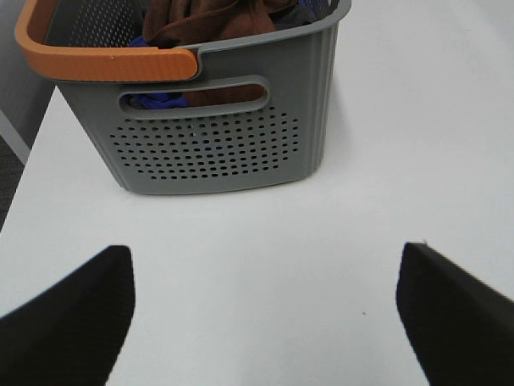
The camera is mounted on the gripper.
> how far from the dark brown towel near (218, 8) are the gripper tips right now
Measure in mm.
about 353 mm
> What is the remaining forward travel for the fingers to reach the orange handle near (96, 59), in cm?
about 20.9 cm
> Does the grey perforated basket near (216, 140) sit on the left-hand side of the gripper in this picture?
yes
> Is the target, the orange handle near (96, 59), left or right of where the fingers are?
left
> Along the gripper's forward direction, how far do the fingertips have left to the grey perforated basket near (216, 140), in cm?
about 26.3 cm
